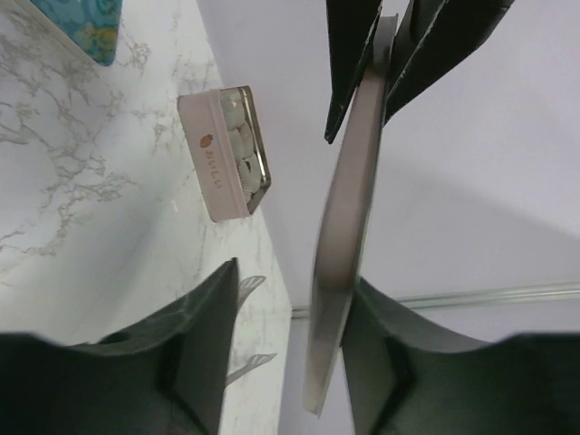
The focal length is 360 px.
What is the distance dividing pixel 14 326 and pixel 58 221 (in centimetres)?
7.5

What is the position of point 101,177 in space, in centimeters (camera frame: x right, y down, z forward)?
(-16.1, -3.6, 30.3)

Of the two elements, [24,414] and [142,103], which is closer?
[24,414]

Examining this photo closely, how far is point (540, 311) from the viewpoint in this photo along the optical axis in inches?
32.11

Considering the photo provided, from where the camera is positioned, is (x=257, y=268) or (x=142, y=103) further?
(x=257, y=268)

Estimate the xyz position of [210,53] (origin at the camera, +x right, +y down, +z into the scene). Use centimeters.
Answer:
(-13.3, -28.1, 60.0)

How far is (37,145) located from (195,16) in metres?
0.41

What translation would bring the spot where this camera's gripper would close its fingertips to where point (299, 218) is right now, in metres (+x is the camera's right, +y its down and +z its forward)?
(0.027, -0.020, 0.668)

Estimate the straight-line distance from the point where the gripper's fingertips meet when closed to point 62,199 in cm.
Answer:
20.2

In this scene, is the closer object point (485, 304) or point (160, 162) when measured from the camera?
point (160, 162)

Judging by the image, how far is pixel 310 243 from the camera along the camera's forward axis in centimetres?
85.3

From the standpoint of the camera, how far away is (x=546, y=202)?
28.38 inches

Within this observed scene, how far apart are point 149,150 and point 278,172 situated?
0.40 meters

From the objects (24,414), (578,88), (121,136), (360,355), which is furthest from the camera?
(578,88)

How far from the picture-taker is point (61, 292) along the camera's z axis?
9.74 inches

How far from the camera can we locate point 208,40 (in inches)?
23.72

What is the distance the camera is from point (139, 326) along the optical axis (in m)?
0.08

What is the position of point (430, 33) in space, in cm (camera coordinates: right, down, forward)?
(5.1, -6.6, 12.6)

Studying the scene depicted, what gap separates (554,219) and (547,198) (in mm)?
58

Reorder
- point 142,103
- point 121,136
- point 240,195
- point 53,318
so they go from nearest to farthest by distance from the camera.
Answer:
point 53,318, point 121,136, point 142,103, point 240,195

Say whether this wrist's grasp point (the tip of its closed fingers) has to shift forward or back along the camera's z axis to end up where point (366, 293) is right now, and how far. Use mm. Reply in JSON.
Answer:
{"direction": "back", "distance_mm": 47}

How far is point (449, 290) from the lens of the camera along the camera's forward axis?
88.7 cm

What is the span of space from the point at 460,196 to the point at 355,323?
0.73m

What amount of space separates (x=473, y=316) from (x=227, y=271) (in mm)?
879

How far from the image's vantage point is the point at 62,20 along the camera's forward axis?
0.28 m

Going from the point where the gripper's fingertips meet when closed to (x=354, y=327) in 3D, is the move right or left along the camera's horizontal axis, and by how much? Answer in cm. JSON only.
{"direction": "right", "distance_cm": 2.1}

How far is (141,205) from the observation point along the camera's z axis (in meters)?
0.35
